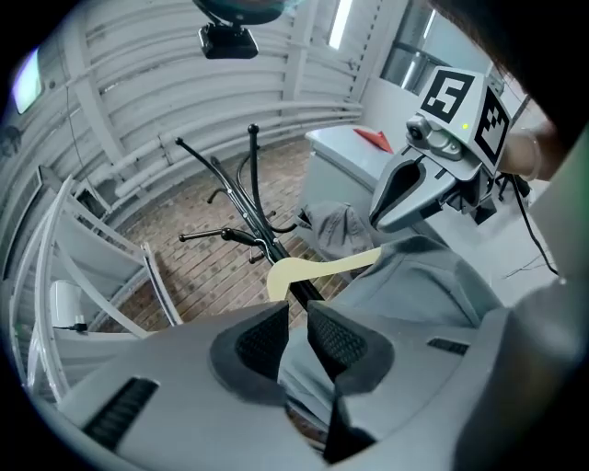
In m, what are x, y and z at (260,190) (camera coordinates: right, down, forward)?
(-0.280, -0.345, 1.061)

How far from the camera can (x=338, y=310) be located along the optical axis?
0.285ft

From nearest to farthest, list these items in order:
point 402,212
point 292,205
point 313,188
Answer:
point 402,212, point 313,188, point 292,205

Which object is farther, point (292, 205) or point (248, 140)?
point (248, 140)

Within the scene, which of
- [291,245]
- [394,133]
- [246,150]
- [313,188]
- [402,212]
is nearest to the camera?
[402,212]

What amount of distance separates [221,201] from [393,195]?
3.518 feet

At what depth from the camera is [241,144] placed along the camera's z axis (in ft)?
3.874

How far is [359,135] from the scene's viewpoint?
448 mm

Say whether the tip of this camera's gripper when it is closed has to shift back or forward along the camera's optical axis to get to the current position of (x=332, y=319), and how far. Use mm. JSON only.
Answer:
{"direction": "back", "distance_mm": 30}

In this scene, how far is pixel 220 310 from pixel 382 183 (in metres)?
0.837

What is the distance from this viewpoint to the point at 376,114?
2.117 metres

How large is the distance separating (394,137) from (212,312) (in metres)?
3.845

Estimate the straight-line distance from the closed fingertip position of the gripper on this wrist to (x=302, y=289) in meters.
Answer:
0.196

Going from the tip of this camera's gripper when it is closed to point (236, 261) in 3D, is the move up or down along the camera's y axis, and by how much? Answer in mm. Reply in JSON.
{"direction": "down", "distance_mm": 108}

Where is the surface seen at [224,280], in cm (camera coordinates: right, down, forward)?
(-40.2, 25.8, 70.4)

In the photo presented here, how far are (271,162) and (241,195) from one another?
1.096m

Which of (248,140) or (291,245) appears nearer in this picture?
(291,245)

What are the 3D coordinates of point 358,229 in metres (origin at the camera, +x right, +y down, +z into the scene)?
(0.130, -0.010, 0.276)

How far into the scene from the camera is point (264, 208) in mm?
981

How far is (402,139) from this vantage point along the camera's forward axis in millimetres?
2094

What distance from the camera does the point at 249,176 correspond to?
44.41 inches

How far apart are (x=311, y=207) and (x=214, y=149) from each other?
3.912 feet

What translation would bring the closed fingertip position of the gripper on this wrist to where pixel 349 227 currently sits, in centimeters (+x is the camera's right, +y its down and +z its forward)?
(10.4, -6.7, 17.1)

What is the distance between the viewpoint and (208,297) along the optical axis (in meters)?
0.643

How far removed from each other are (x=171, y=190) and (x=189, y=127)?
54.8 cm

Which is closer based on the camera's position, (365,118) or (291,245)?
(291,245)

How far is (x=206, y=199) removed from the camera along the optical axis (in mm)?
944
